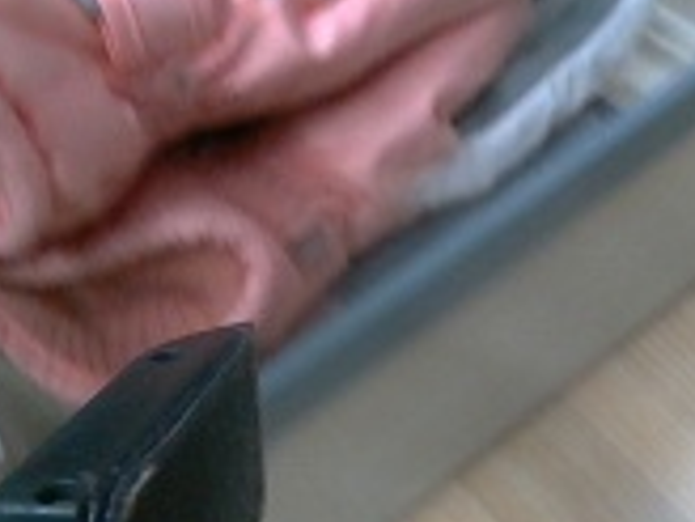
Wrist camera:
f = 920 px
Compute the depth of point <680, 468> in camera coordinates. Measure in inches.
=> ~9 inches
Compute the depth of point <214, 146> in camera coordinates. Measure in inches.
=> ~9 inches
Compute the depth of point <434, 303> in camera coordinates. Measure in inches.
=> ~7 inches
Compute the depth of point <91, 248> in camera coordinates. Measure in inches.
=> ~8 inches
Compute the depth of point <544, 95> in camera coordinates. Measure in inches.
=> ~10 inches
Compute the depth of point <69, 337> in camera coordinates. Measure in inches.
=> ~9 inches
